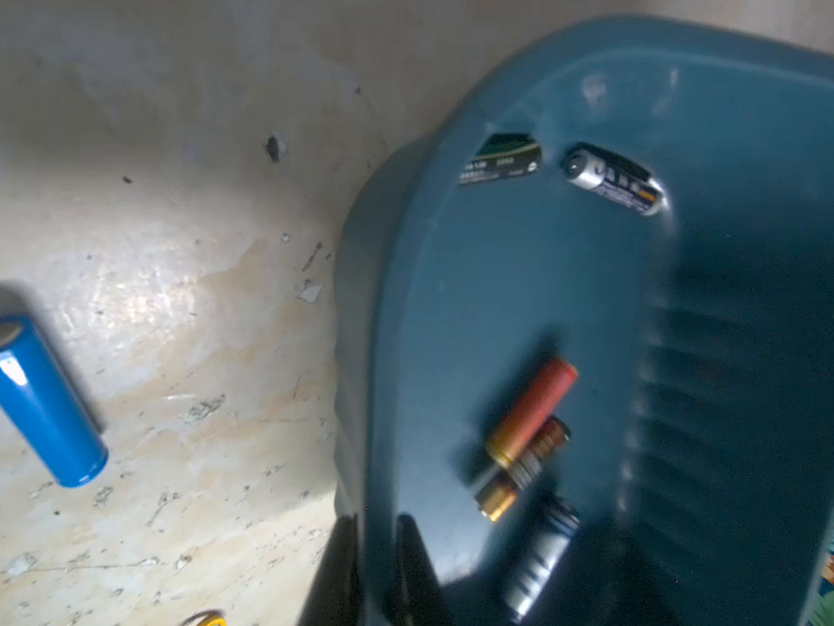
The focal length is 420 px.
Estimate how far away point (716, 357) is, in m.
0.14
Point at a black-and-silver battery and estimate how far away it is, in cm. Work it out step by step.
Location: (556, 528)
Endpoints: (509, 607), (569, 504)
Apparent size = √((569 − 509)² + (607 − 504)²) = 119 px
Physical size ≈ 4.9 cm
Depth = focal length × physical size ÷ apparent size = 420 × 4.9 ÷ 119 = 17.3 cm
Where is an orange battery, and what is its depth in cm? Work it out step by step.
Location: (556, 378)
Endpoints: (494, 459), (567, 362)
Apparent size = √((567 − 494)² + (459 − 362)²) = 121 px
Physical size ≈ 4.2 cm
Depth = focal length × physical size ÷ apparent size = 420 × 4.2 ÷ 121 = 14.6 cm
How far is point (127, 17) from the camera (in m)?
0.08
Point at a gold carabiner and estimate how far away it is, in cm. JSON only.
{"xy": [211, 621], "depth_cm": 21.2}
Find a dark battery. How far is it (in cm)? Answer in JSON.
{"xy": [510, 154], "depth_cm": 11.2}
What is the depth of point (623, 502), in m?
0.18
